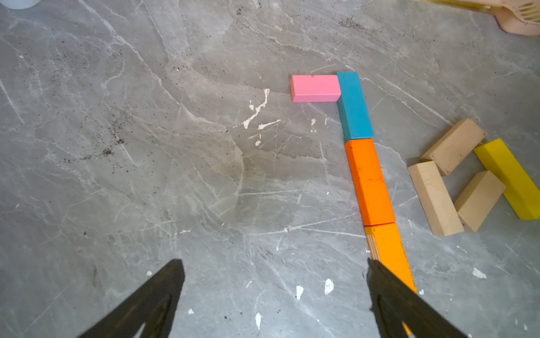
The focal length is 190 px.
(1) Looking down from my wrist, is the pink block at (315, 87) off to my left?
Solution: no
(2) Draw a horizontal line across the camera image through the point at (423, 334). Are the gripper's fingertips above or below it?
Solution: above
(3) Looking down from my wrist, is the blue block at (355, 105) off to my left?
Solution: no
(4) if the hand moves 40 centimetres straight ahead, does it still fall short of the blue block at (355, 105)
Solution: no
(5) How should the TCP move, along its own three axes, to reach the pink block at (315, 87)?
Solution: right: 5.5 centimetres, up: 6.1 centimetres, forward: 18.8 centimetres
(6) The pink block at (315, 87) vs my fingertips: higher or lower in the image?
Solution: higher
